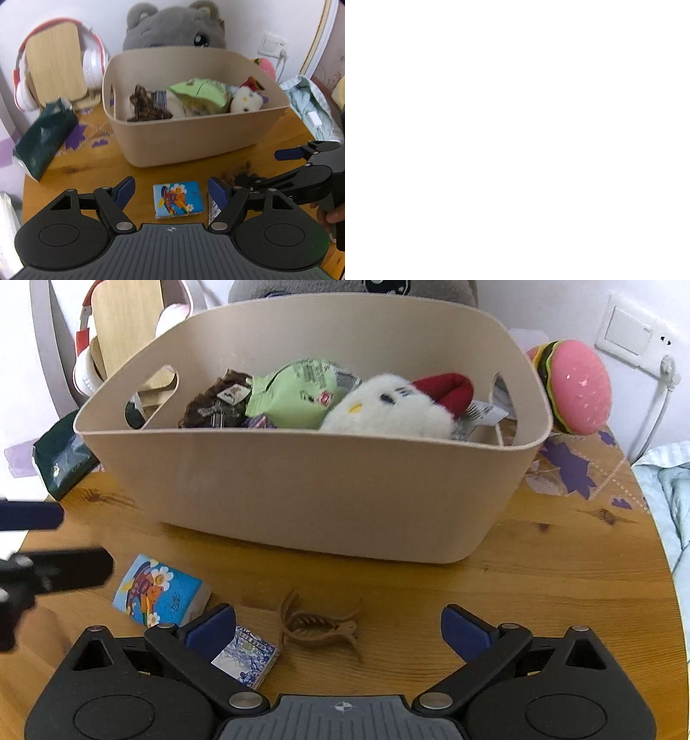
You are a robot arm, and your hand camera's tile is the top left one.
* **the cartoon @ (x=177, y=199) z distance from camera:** 22.3 centimeters
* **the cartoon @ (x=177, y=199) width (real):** 6.9 centimeters
